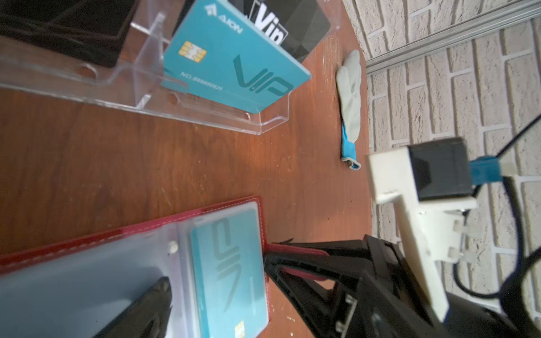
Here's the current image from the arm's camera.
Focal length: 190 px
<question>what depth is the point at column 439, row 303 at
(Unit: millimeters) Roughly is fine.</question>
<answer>99 millimeters.</answer>
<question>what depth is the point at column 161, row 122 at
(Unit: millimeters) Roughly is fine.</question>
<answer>105 millimeters.</answer>
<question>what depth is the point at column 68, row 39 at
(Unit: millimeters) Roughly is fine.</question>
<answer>70 millimeters.</answer>
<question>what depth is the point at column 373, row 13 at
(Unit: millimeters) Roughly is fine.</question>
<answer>469 millimeters.</answer>
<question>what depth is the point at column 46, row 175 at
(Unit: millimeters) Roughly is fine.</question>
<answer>72 millimeters.</answer>
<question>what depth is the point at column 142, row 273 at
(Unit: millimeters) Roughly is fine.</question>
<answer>88 millimeters.</answer>
